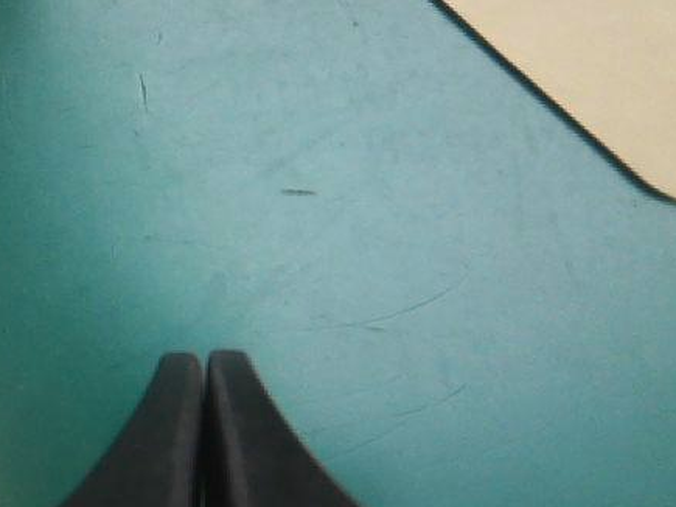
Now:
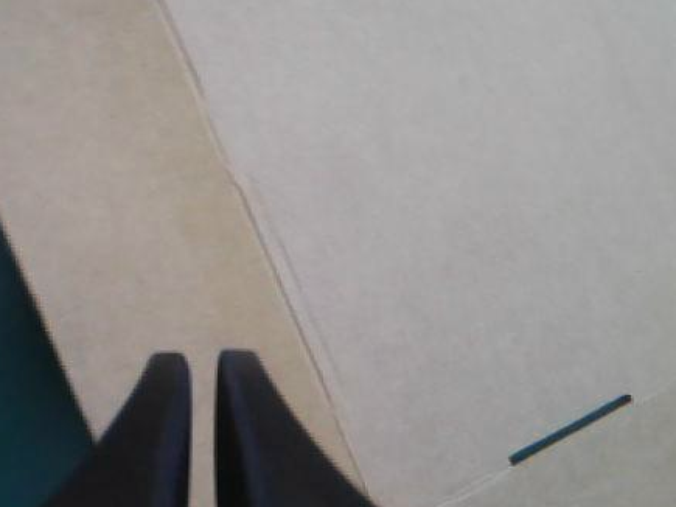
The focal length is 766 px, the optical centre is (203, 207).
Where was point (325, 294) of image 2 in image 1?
out of view
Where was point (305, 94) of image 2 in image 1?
out of view
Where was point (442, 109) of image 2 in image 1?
out of view
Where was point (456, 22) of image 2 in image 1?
out of view
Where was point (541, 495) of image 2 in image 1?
out of view
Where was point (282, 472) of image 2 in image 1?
on the gripper
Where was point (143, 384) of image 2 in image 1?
on the gripper
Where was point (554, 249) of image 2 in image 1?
out of view
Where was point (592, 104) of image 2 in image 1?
out of view
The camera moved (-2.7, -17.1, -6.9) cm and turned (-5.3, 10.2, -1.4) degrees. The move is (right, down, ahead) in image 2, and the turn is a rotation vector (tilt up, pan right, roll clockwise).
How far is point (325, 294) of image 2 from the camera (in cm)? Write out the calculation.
Same point in image 1: out of view, so can't triangulate
Estimated depth ≈ 29.3 cm
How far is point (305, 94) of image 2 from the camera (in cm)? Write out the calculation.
Same point in image 1: out of view, so can't triangulate
Estimated depth ≈ 29.9 cm
